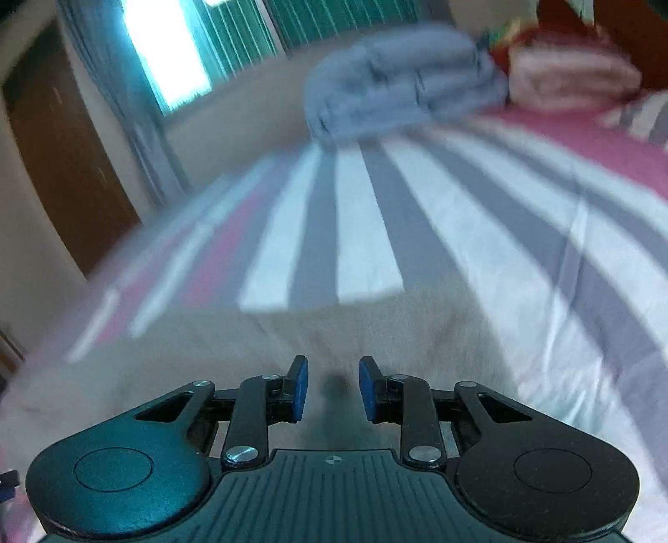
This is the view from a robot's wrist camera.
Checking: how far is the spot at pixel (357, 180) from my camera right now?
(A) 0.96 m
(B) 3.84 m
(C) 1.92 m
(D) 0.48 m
(D) 0.48 m
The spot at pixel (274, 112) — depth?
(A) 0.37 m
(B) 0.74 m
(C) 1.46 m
(C) 1.46 m
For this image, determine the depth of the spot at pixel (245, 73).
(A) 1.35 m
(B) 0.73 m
(A) 1.35 m
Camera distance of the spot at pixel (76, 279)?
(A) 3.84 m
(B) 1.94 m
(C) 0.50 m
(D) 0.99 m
(B) 1.94 m
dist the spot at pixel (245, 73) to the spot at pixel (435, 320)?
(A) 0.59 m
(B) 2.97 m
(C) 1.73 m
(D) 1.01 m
(C) 1.73 m
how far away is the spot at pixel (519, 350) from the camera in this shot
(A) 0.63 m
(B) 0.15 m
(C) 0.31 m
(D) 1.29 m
(B) 0.15 m
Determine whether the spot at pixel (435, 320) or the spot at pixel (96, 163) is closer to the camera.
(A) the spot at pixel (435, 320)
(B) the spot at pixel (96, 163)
(A) the spot at pixel (435, 320)
